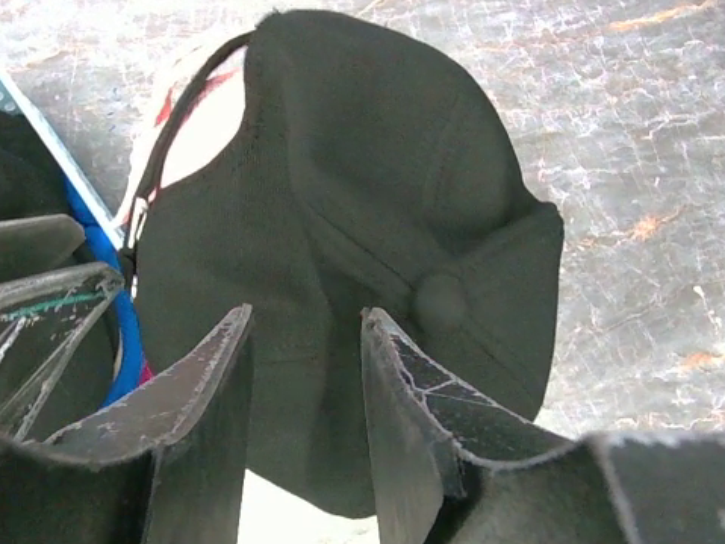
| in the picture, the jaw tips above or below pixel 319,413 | above |
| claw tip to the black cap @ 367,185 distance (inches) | 2.0 |
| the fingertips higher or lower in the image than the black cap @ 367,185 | lower |
